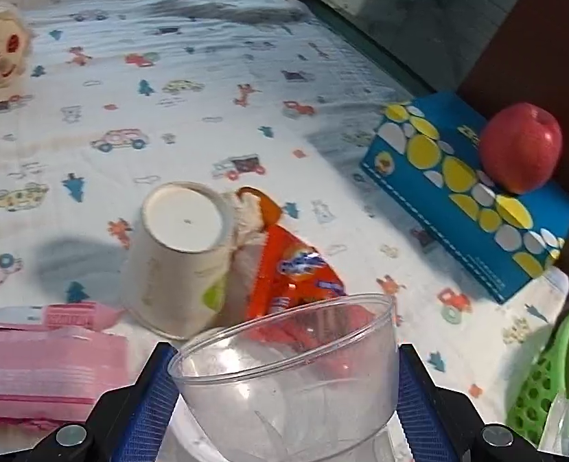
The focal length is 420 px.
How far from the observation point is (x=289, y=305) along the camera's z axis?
26.7 centimetres

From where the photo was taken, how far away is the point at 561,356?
0.30 meters

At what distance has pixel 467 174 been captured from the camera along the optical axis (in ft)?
1.20

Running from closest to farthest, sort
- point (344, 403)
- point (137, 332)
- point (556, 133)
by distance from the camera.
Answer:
point (344, 403), point (137, 332), point (556, 133)

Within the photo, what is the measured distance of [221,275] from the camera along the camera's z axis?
0.24 meters

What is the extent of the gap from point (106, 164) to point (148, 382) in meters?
0.29

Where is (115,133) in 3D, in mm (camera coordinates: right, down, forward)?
(-158, -92, 368)

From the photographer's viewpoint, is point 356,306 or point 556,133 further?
point 556,133

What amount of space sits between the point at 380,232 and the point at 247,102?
0.696ft

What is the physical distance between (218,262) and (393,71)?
23.14 inches

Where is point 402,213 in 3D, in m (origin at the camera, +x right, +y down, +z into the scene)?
(0.125, -0.019, 0.436)

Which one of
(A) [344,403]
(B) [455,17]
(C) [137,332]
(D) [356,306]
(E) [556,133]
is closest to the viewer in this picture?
(A) [344,403]

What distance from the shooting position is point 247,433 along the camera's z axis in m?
0.09

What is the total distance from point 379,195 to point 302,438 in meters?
0.38

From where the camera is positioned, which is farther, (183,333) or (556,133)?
(556,133)

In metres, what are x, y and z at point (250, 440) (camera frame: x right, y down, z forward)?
(-0.008, 0.047, 0.086)

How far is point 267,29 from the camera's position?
0.64 meters

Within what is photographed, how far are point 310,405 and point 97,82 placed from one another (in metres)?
0.43

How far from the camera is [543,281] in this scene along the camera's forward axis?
1.441 feet

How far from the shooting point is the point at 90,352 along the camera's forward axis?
20.3cm

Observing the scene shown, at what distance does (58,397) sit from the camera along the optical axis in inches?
7.12

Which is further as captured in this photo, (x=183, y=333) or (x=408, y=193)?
(x=408, y=193)

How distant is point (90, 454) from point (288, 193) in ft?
1.11
